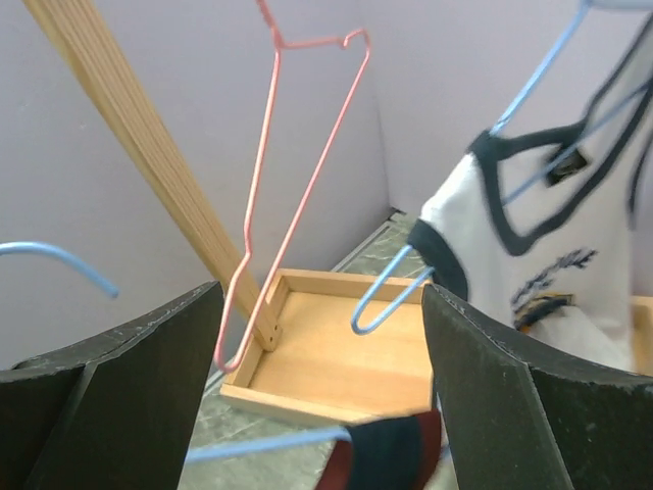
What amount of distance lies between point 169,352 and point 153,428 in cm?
1.8

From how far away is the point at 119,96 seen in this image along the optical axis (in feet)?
1.15

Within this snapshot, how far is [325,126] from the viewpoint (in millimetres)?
652

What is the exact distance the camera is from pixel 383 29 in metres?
0.61

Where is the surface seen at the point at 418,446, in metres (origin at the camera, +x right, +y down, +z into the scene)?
(0.052, 0.124, 0.243)

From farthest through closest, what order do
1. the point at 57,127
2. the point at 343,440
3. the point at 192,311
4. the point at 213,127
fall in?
1. the point at 213,127
2. the point at 57,127
3. the point at 343,440
4. the point at 192,311

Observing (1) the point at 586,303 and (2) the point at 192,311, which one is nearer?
(2) the point at 192,311

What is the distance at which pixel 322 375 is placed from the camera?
608mm

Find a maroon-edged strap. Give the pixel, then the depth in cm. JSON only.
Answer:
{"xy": [393, 459], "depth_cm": 23.5}

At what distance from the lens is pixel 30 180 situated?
395 millimetres

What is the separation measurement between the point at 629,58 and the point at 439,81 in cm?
32.6

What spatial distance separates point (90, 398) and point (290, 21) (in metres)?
0.56

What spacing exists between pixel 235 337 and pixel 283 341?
0.09 meters

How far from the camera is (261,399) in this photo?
553 millimetres

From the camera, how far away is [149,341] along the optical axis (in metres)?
0.09

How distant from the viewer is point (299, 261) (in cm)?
74.3

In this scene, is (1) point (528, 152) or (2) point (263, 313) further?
(2) point (263, 313)

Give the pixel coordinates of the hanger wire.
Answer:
(255,445)

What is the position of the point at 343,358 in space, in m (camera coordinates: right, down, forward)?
(0.014, 0.179, 0.620)
